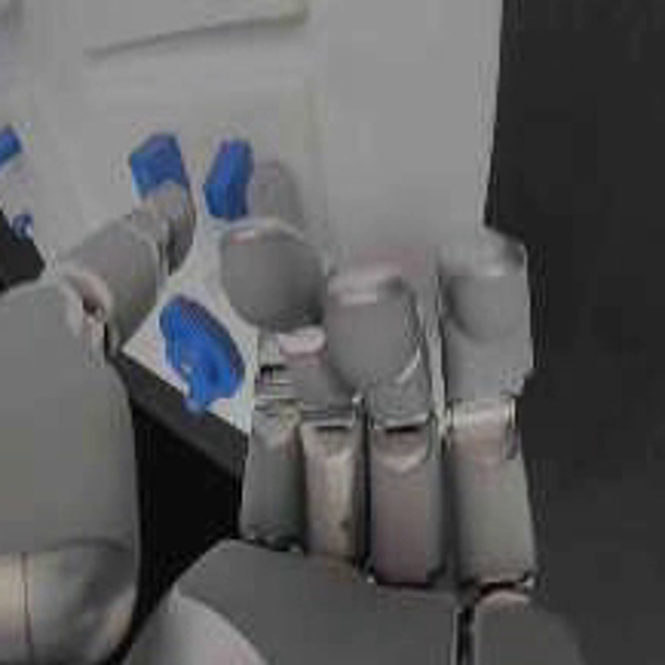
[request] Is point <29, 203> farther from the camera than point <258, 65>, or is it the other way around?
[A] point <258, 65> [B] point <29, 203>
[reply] [B] point <29, 203>
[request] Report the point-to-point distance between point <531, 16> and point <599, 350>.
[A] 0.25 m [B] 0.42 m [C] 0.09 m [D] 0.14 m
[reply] [C] 0.09 m
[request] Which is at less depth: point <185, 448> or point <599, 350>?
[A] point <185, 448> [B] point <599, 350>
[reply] [B] point <599, 350>
